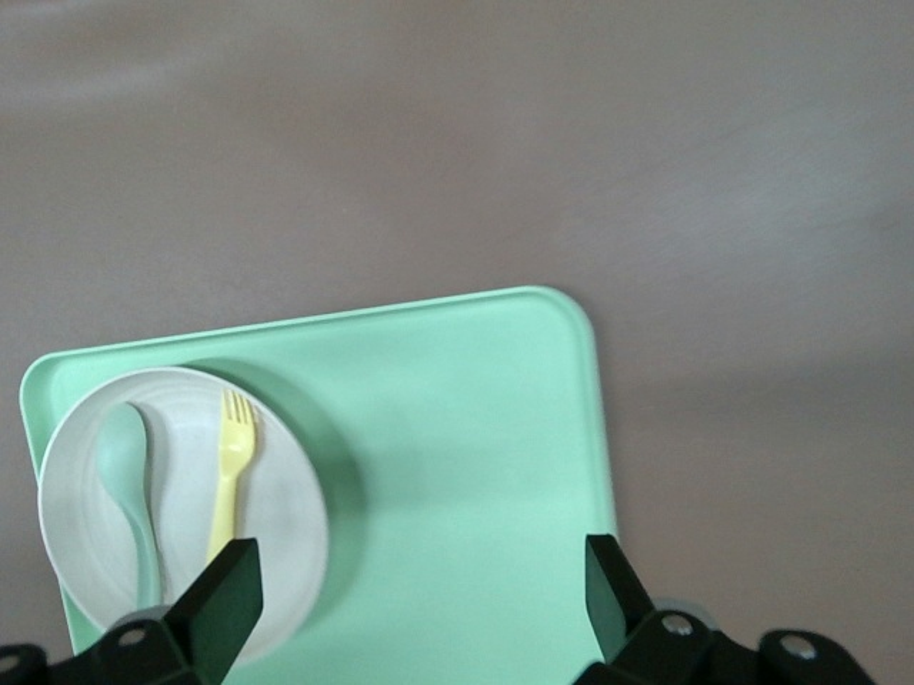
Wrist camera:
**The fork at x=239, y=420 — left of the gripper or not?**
Yes

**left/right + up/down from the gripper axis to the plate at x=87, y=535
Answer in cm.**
23.4 cm left, 8.9 cm down

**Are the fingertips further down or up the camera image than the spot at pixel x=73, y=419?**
Down

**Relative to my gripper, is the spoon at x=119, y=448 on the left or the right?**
Left

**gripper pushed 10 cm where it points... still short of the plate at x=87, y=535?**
Yes

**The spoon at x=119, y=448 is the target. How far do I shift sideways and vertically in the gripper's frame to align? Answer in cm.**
20.5 cm left, 2.8 cm down

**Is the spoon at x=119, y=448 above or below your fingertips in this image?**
Above

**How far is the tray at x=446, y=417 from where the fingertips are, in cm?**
Around 17.3 cm

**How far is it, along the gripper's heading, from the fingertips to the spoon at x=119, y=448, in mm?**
Around 185 mm

